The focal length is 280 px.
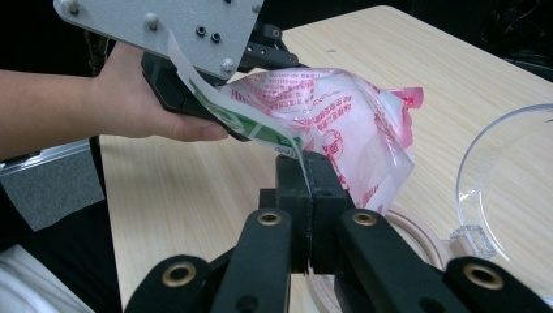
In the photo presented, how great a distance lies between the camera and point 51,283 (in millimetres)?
293

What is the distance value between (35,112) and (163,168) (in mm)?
130

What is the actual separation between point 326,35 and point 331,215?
508 mm

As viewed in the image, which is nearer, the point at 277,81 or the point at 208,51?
the point at 208,51

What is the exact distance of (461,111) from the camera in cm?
37.1

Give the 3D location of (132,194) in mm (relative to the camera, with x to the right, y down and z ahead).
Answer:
(-153, 41, 301)

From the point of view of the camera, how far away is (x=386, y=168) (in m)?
0.151

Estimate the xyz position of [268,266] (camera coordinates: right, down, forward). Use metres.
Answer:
(-0.002, 0.022, 0.057)

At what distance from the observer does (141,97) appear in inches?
7.54

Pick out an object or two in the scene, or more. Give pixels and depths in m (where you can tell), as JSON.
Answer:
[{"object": "lid", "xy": [508, 189], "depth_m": 0.289}, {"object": "bag", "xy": [331, 111]}]

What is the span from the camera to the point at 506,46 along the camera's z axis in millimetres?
1515

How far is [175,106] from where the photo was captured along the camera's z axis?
0.177 meters

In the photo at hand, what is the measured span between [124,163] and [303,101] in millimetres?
259

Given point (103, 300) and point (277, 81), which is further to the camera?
point (103, 300)

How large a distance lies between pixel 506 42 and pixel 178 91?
194.5cm

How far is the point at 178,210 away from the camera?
286mm

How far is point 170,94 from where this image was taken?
17.4 centimetres

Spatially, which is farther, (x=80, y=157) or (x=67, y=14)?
(x=80, y=157)
